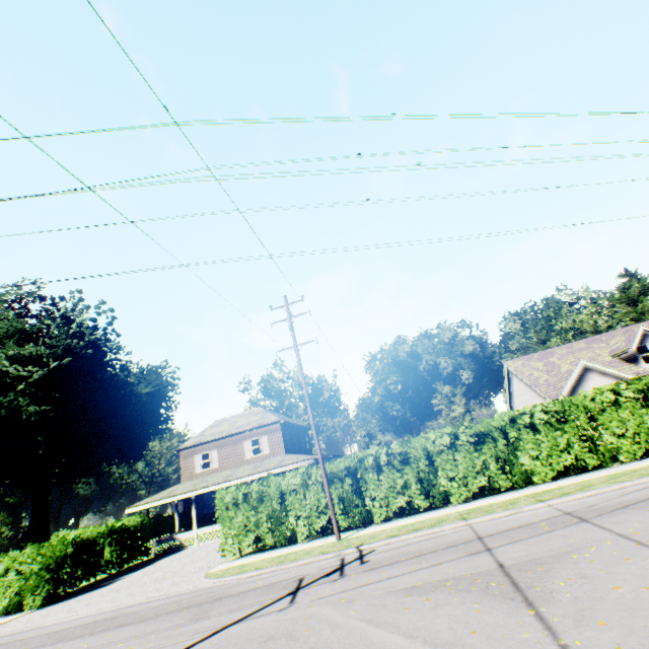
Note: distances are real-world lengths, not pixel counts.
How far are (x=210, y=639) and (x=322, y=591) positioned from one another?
2812mm

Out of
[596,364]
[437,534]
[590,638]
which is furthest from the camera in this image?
[596,364]

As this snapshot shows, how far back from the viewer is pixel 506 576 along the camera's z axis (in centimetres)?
668

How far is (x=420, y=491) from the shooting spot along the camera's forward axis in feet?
48.8

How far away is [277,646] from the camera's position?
6305 mm

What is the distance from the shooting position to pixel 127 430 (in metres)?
47.8

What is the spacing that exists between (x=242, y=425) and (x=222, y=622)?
23567 mm

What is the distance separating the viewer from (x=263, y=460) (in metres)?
28.9

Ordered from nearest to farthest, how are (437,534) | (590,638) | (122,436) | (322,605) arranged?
(590,638)
(322,605)
(437,534)
(122,436)

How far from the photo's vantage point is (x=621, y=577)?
18.1ft

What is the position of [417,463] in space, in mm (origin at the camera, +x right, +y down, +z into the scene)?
(4358, 6549, 15242)

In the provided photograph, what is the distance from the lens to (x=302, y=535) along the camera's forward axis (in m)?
15.0

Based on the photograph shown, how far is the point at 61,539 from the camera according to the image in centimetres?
1869

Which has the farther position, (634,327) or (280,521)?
(634,327)

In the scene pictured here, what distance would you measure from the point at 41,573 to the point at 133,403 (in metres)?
36.0

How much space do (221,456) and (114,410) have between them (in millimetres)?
26177

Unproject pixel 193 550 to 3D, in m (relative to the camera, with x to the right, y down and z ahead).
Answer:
(-9.47, 16.27, 23.41)

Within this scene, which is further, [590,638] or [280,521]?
[280,521]

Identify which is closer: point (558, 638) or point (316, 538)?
point (558, 638)

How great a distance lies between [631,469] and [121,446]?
64600 mm

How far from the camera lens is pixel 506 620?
519cm

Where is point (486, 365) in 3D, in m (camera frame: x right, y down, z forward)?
(37.79, 9.60, 75.81)

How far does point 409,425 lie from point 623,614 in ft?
217
